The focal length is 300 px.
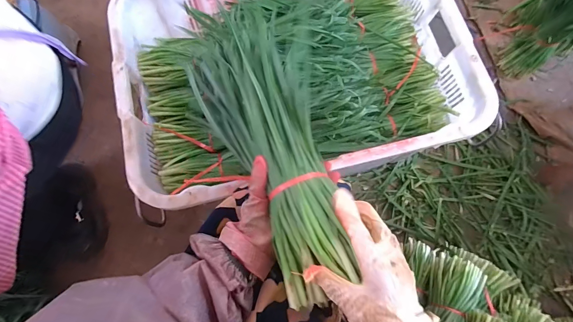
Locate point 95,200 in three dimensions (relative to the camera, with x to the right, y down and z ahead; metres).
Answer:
(-0.509, 0.105, 0.795)

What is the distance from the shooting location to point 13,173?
18.86 inches

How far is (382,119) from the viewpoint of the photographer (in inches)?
25.28

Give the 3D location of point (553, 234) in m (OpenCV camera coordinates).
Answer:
(0.755, 0.207, 0.870)

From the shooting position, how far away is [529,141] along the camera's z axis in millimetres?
948

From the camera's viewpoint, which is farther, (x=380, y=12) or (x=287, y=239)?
(x=380, y=12)

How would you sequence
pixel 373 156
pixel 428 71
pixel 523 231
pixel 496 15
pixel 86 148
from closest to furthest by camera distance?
pixel 373 156
pixel 428 71
pixel 523 231
pixel 86 148
pixel 496 15

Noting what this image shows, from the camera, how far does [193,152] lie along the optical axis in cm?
60.7

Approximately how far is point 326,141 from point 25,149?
0.514 m

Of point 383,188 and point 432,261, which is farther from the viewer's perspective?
point 383,188

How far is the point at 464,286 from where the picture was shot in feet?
2.032

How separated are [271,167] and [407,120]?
405 millimetres

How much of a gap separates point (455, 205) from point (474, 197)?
7.1cm

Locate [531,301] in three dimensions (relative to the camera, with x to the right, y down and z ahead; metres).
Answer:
(0.582, 0.335, 0.730)

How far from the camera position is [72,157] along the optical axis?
0.907 metres

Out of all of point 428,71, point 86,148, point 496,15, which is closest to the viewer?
point 428,71

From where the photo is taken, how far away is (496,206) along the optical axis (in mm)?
843

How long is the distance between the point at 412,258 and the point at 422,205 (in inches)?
8.18

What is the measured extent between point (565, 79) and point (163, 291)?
1408mm

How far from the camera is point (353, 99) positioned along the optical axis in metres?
0.622

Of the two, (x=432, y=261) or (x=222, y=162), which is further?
(x=432, y=261)

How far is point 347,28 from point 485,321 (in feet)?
2.101

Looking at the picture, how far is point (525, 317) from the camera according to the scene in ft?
1.983
